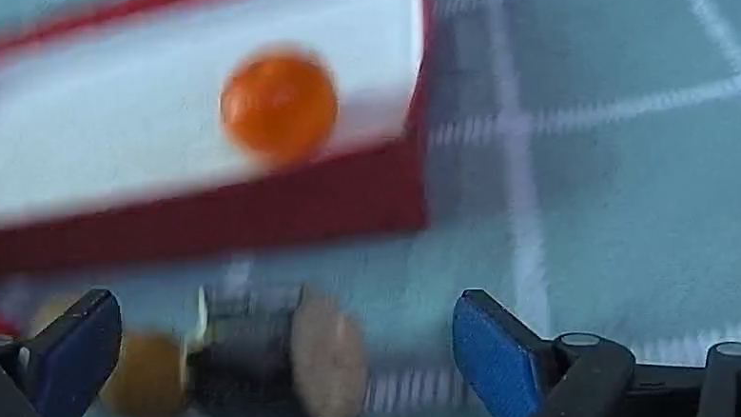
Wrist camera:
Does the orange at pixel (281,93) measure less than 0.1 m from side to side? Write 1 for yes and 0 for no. 1
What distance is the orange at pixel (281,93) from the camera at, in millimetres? 249
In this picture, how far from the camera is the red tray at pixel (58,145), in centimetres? 33.6
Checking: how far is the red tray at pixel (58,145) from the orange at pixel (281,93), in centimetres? 14.2
